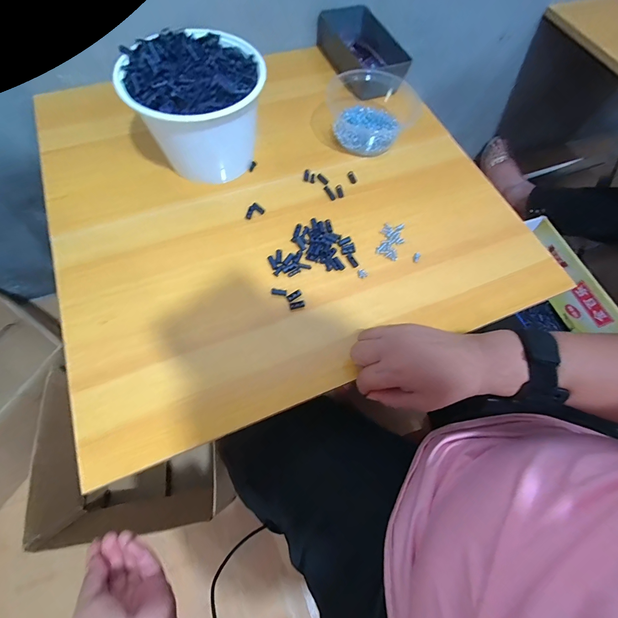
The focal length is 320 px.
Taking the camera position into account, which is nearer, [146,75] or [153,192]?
[146,75]

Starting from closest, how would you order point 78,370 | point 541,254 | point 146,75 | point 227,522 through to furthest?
point 78,370 < point 146,75 < point 541,254 < point 227,522

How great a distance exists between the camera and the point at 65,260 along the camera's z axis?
0.385 metres

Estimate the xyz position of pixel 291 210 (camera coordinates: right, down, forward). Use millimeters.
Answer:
(-24, -134, 439)

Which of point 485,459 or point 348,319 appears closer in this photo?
point 485,459

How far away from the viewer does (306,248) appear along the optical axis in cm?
40.9

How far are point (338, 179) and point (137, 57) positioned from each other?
276mm

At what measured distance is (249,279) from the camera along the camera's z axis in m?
0.388

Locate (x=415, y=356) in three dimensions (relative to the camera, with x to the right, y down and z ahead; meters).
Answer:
(0.099, 0.044, 0.297)

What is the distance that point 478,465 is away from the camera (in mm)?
297

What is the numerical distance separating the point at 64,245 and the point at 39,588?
724 millimetres

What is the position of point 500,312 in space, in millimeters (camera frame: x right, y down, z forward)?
(239, 4, 399)

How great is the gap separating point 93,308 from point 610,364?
1.639ft

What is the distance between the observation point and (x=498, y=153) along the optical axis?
1040 mm

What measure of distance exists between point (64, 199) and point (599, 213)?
3.797ft

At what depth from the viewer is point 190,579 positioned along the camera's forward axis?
0.653 m

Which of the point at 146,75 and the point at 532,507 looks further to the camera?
the point at 146,75

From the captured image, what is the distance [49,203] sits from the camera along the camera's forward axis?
1.356 feet

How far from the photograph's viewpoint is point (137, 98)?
0.363 m

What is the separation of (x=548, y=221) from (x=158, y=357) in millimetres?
1033

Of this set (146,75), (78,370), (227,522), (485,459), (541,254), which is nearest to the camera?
(485,459)

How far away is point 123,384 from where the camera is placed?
12.91 inches

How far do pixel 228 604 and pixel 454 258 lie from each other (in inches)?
31.57
